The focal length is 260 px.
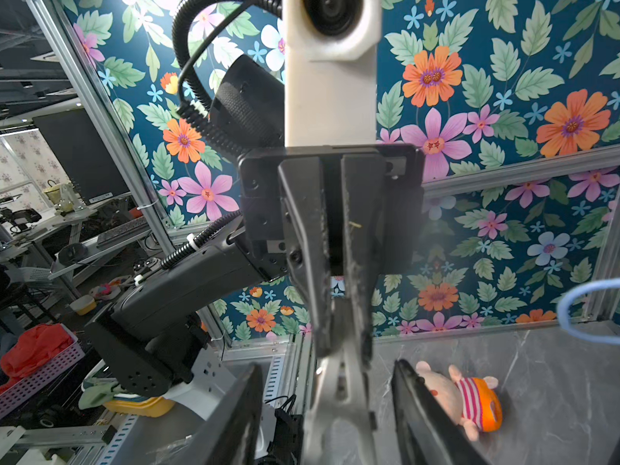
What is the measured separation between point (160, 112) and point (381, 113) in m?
0.449

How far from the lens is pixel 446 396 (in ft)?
1.567

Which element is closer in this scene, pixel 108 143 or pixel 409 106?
pixel 409 106

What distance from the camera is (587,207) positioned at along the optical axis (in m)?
0.523

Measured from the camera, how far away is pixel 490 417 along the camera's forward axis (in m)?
0.458

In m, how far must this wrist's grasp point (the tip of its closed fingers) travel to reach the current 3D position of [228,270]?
0.181

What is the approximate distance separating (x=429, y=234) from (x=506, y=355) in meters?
0.312

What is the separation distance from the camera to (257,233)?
15.1cm

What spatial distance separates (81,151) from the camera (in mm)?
667

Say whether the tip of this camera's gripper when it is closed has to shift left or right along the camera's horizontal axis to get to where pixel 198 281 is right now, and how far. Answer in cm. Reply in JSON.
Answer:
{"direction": "left", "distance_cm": 11.5}

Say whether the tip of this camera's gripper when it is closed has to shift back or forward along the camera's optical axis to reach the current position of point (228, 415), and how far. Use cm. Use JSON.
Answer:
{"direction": "back", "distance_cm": 2.5}

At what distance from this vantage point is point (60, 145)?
0.645 meters

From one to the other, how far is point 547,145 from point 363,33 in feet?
1.876

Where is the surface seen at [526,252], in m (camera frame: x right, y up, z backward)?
(0.508, -0.044, -0.593)

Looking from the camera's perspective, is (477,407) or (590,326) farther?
(590,326)

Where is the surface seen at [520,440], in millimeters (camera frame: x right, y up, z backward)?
(380, -350, -461)

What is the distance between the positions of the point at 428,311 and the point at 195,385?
596 mm

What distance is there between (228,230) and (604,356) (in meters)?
0.790

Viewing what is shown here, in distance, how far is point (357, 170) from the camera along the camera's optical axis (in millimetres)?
118

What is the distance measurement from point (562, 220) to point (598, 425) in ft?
1.183

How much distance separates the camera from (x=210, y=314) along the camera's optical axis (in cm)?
79.9

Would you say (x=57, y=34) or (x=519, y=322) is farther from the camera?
(x=519, y=322)

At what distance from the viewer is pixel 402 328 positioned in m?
0.750

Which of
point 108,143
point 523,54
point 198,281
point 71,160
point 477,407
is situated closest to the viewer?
point 198,281

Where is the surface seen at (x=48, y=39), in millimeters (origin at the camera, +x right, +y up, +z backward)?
(-471, 325, -484)

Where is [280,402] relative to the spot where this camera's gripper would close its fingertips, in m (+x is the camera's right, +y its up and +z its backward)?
(-0.074, -0.337, -0.550)

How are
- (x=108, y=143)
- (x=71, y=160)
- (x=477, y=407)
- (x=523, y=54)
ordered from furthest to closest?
1. (x=71, y=160)
2. (x=108, y=143)
3. (x=477, y=407)
4. (x=523, y=54)
